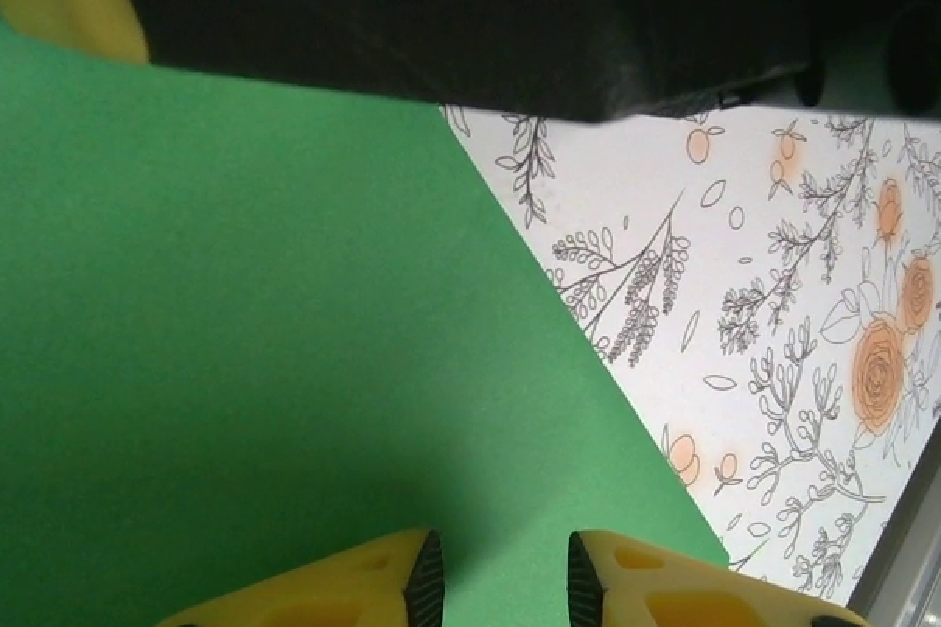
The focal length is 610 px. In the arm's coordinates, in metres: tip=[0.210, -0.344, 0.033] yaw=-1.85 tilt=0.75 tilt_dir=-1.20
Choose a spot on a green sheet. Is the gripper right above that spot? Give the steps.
Green sheet: pixel (282, 343)
Where the gripper would land: (468, 538)
Gap right in the image ≈ -0.028 m
Gap up in the image ≈ 0.033 m
Image right, in the arm's axes = (cos(yaw), sin(yaw)) = (cos(-1.85), sin(-1.85)) = (-0.276, -0.961)
Image up, in the arm's axes = (-sin(yaw), cos(yaw)) = (0.961, -0.276)
Move = gap right × image right + gap up × image up = -0.028 × (-0.276, -0.961) + 0.033 × (0.961, -0.276) = (0.039, 0.018) m
Goal = tip + move = (0.210, -0.344) + (0.039, 0.018) = (0.249, -0.326) m
Distance to move = √(0.039² + 0.018²) = 0.043 m
Lined up (within 0.02 m)? 0.043 ≥ 0.02, so no
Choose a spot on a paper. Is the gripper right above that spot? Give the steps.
Paper: pixel (770, 271)
Where the gripper would land: (468, 538)
Gap right in the image ≈ 0.104 m
Gap up in the image ≈ 0.048 m
Image right, in the arm's axes = (cos(yaw), sin(yaw)) = (cos(-1.85), sin(-1.85)) = (-0.276, -0.961)
Image up, in the arm's axes = (-sin(yaw), cos(yaw)) = (0.961, -0.276)
Move = gap right × image right + gap up × image up = 0.104 × (-0.276, -0.961) + 0.048 × (0.961, -0.276) = (0.017, -0.113) m
Goal = tip + move = (0.210, -0.344) + (0.017, -0.113) = (0.227, -0.457) m
Distance to move = √(0.017² + (-0.113)²) = 0.114 m
Lined up (within 0.02 m)? 0.114 ≥ 0.02, so no
